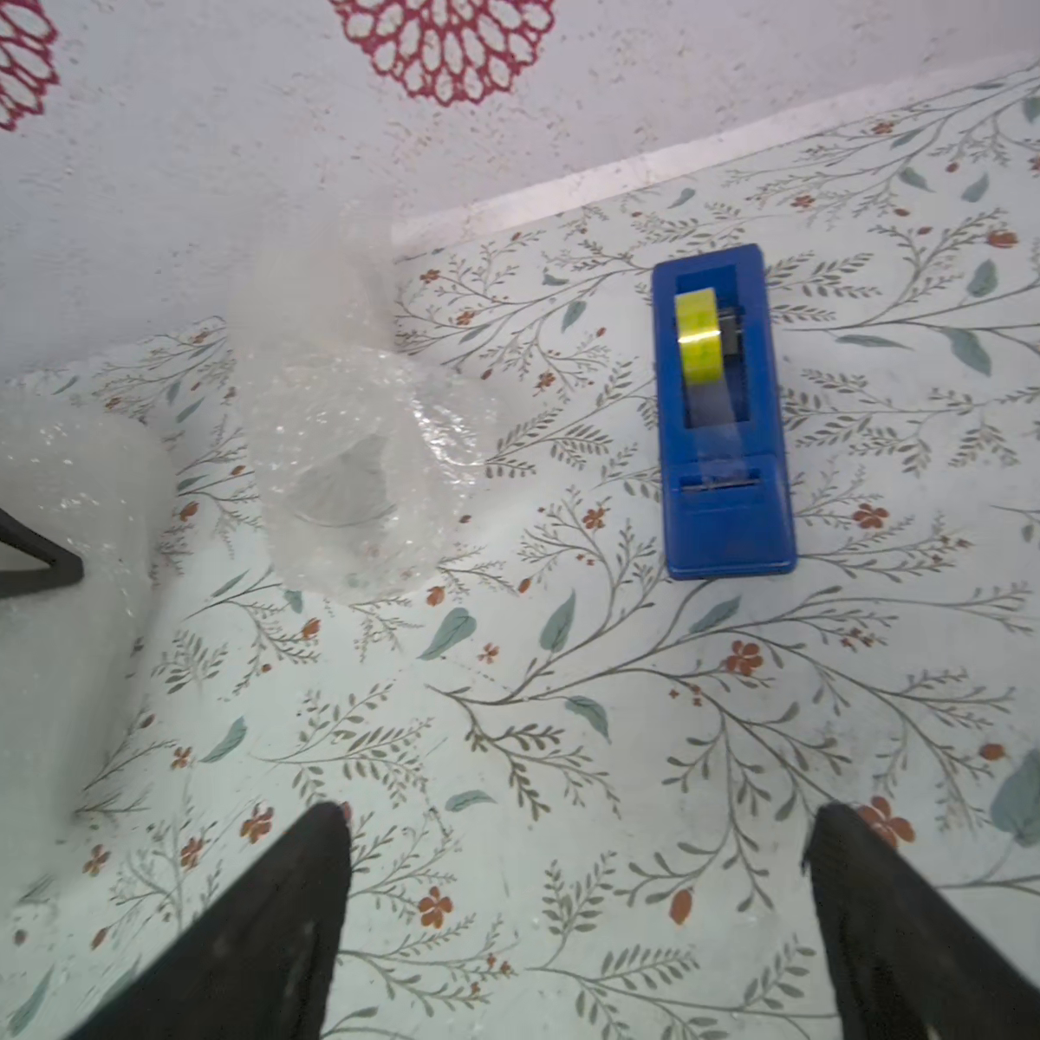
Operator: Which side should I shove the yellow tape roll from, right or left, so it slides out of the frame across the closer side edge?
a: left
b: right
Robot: a
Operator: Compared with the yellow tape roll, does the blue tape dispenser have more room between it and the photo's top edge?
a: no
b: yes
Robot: b
